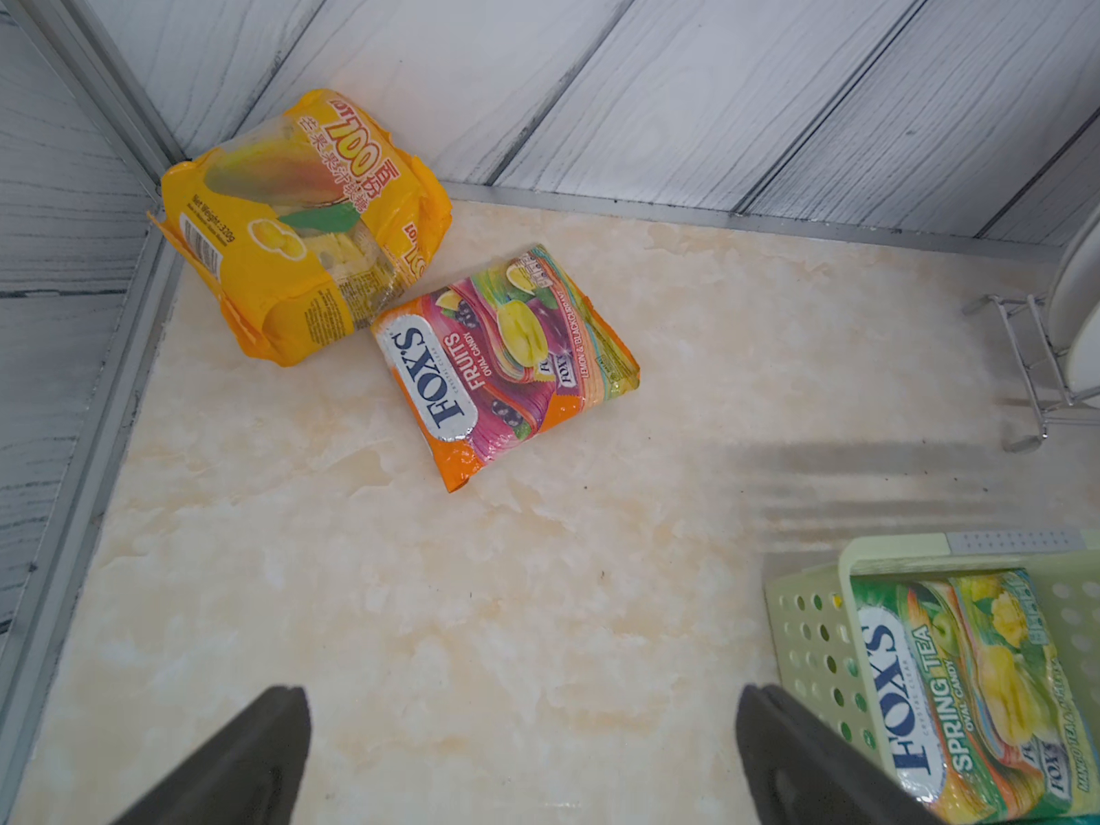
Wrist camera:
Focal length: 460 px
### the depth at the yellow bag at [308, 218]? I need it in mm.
around 309 millimeters

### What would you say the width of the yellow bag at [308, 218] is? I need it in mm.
around 155 millimeters

